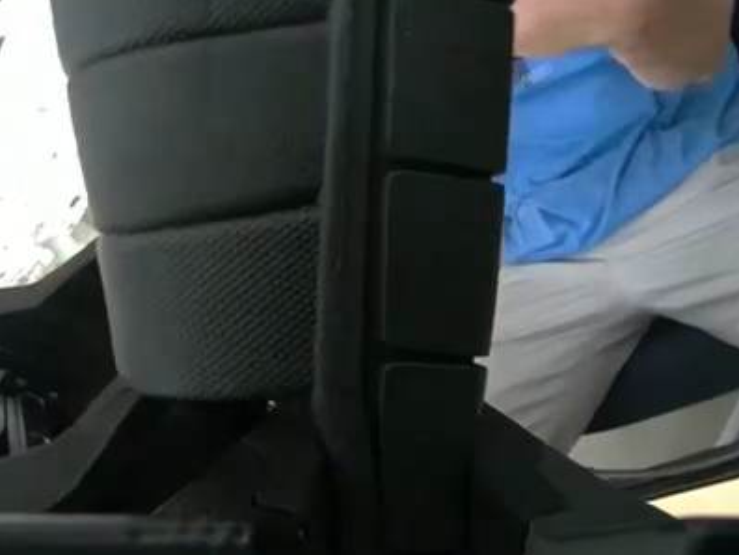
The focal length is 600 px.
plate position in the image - not found
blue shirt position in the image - (x=624, y=161)
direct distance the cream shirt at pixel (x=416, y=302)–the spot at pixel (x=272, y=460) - not visible
